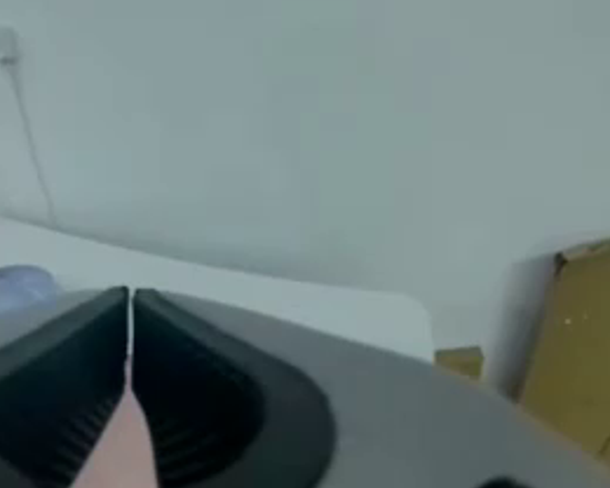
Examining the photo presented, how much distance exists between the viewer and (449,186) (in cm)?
58.0

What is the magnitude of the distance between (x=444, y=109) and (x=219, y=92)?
0.35m

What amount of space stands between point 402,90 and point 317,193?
207 mm

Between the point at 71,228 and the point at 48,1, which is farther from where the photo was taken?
the point at 71,228

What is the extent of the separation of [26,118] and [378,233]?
816 mm

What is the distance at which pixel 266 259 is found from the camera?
702 millimetres

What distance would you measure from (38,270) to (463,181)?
2.288ft

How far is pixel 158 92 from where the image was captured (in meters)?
0.56

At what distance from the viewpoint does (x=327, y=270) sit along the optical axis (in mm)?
691

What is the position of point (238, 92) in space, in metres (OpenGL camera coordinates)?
(-0.096, 0.239, -0.542)

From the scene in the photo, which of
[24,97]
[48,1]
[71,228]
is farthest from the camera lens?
[71,228]

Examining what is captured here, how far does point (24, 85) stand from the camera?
59.2 centimetres

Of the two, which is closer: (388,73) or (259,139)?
(388,73)

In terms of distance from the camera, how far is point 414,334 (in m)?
0.44

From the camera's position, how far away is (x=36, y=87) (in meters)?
0.59

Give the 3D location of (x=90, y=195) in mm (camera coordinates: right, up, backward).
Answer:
(-479, 86, -719)

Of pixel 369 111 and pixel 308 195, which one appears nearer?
pixel 369 111

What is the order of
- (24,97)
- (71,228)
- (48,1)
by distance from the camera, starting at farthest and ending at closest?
(71,228) → (24,97) → (48,1)

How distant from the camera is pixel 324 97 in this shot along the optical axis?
0.53m

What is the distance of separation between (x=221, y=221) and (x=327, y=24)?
1.292ft

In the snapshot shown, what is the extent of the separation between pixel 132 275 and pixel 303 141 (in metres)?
0.36

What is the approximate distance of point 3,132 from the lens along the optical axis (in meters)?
0.68

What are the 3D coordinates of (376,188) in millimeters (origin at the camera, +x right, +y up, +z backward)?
(113, 81, -597)
